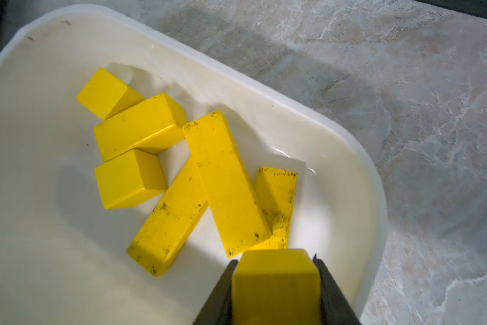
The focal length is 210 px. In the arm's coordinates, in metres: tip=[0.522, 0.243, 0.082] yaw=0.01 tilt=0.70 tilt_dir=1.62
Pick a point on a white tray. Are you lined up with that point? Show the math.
White tray: pixel (50, 275)
Where the gripper would land, going straight down: (272, 271)
Offset right in the image ≈ -0.143 m
Offset up in the image ≈ -0.015 m
Image right, in the arm's axes = (cos(yaw), sin(yaw)) = (cos(0.01), sin(0.01)) = (1.000, 0.010)
Image up, in the arm's axes = (-sin(yaw), cos(yaw)) = (-0.010, 1.000)
Move = offset right × image right + offset up × image up = -0.143 × (1.000, 0.010) + (-0.015) × (-0.010, 1.000) = (-0.143, -0.016) m
New position = tip + move = (0.522, 0.243) + (-0.143, -0.016) = (0.379, 0.227) m
Distance to move = √((-0.143)² + (-0.016)²) = 0.144 m
Lined up (within 0.02 m)? 0.144 ≥ 0.02, so no
